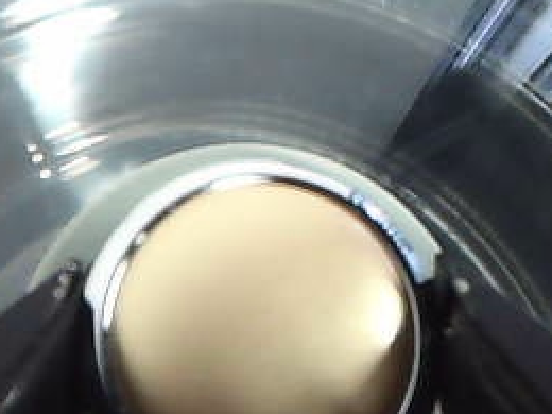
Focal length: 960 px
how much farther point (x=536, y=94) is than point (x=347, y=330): 7.6 centimetres.
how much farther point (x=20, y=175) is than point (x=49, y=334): 8.3 centimetres.
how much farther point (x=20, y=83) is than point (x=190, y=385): 7.7 centimetres.
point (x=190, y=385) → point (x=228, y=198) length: 2.2 centimetres.
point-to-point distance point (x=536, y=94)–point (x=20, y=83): 10.1 centimetres.
